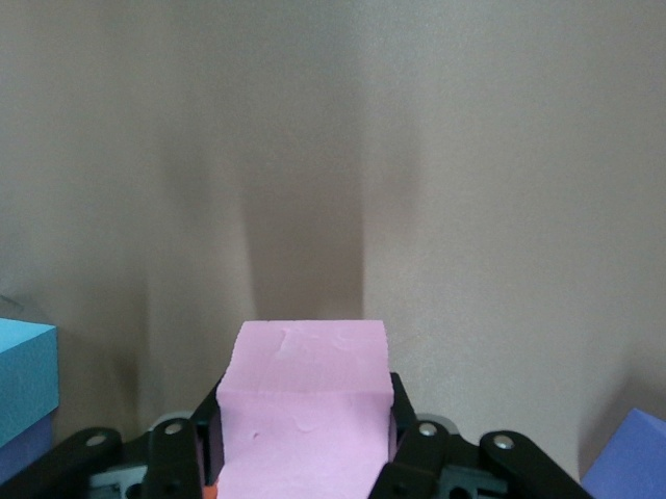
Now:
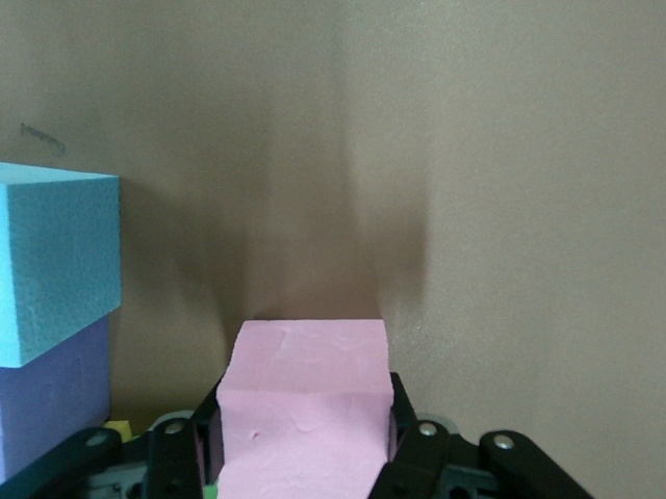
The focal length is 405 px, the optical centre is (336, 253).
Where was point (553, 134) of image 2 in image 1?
[323, 311]
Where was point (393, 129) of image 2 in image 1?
[223, 305]
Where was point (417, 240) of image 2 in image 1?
hidden
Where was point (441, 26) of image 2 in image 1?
[247, 246]
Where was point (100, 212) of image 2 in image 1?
[40, 355]
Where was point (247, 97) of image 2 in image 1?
[133, 283]
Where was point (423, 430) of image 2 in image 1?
on the gripper
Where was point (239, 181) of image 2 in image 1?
[131, 332]
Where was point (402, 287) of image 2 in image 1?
hidden
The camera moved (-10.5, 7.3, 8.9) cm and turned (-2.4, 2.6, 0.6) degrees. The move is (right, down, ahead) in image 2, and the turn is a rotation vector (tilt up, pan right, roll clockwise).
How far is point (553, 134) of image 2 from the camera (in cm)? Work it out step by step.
Same point in image 1: (323, 311)
Lens distortion: small
Without the rotation = (323, 311) rotated by (2.4, -2.6, -0.6) degrees = (305, 294)
Shift in x = 305 - 553 = -248 px
Pixels from centre = 305 - 336 = -31 px
Depth = (focal length * move right - pixels from centre * move ahead) / shift = (405 * (-10.5) - (-31) * 8.9) / (-248) = (-4252.5 - (-275.9)) / (-248) = -3976.6 / (-248) = 16.0 cm
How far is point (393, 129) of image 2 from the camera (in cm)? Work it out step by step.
Same point in image 1: (223, 305)
Lens distortion: small
Without the rotation = (223, 305) rotated by (2.4, -2.6, -0.6) degrees = (204, 290)
Shift in x = 204 - 393 = -189 px
Pixels from centre = 204 - 336 = -132 px
Depth = (focal length * move right - pixels from centre * move ahead) / shift = (405 * (-10.5) - (-132) * 8.9) / (-189) = (-4252.5 - (-1174.8)) / (-189) = -3077.7 / (-189) = 16.3 cm
